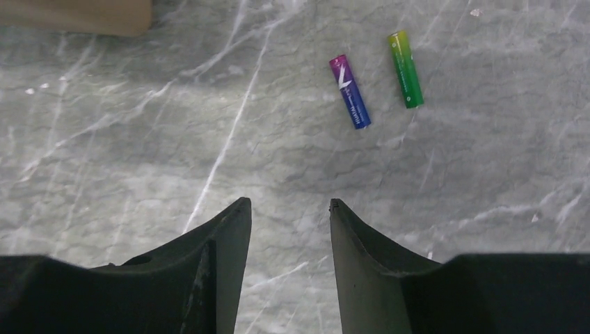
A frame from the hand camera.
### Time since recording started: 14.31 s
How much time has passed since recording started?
14.31 seconds have passed since recording started.

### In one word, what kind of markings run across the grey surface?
Veins

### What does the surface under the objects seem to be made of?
Marble or marble-look stone

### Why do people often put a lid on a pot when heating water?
A lid keeps the heat in, so the water boils sooner.

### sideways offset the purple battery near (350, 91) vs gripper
right: 34 mm

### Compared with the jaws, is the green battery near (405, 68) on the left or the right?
right

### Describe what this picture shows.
Two black gripper fingers point toward a grey veined surface where a purple-and-blue battery and a green battery with a yellowish end lie, with part of a brown object in the top left corner.

